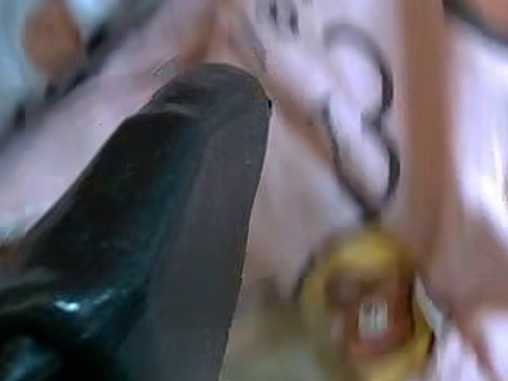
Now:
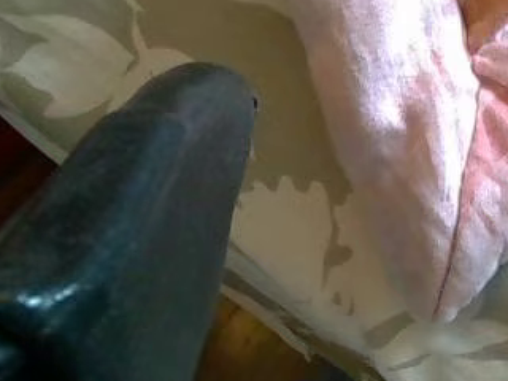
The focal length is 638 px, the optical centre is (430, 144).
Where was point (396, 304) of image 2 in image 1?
out of view
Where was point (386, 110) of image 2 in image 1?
out of view
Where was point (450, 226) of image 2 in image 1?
out of view
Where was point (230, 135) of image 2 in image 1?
on the gripper
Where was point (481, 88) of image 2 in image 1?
out of view
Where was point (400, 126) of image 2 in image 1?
out of view
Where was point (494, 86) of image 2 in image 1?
out of view
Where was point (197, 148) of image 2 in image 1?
on the gripper
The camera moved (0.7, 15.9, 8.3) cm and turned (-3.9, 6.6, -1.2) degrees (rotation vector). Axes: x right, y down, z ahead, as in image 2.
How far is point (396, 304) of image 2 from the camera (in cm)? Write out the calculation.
Same point in image 1: out of view, so can't triangulate
Depth by eye: about 17.5 cm
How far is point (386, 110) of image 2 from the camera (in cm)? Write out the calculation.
Same point in image 1: out of view, so can't triangulate
Depth by eye: about 14.4 cm
